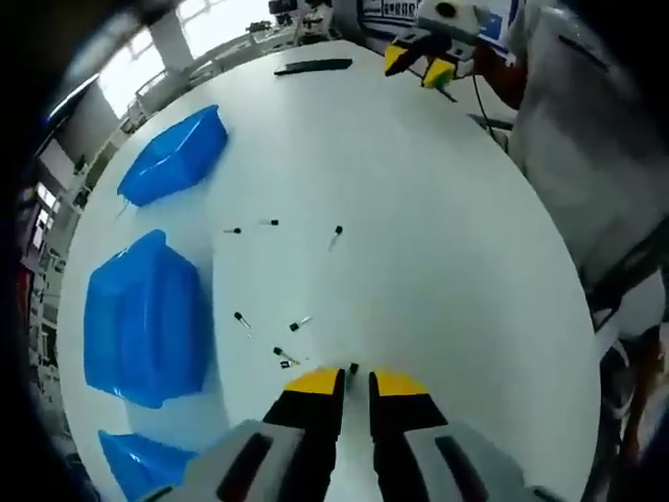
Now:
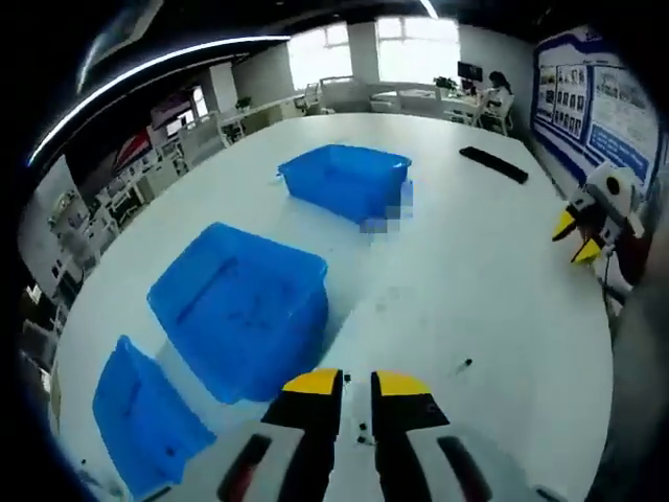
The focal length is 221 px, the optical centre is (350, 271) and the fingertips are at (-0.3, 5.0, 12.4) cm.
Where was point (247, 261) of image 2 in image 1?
[126, 284]
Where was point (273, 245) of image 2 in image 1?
[128, 252]
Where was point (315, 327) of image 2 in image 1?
[190, 290]
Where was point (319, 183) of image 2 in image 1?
[151, 178]
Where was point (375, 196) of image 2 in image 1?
[200, 154]
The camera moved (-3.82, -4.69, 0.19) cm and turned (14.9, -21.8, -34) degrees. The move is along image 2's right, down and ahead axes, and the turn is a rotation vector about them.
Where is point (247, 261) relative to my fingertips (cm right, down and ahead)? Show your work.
In image 1: (126, 284)
Lens distortion: too large to triangulate
Depth by eye ≈ 22.7 cm
Right of the camera ≈ -11.5 cm
Down from the camera ≈ -1.1 cm
From the fingertips = (right, down, depth) − fingertips = (-11.5, -1.1, 22.7) − (-0.3, 5.0, 12.4) = (-11.2, -6.1, 10.3) cm
Would the fingertips close on that exact spot? no
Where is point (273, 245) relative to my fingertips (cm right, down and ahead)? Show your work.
In image 1: (128, 252)
Lens distortion: too large to triangulate
Depth by eye ≈ 18.2 cm
Right of the camera ≈ -6.7 cm
Down from the camera ≈ -2.3 cm
From the fingertips = (right, down, depth) − fingertips = (-6.7, -2.3, 18.2) − (-0.3, 5.0, 12.4) = (-6.4, -7.3, 5.8) cm
Would the fingertips close on that exact spot? no
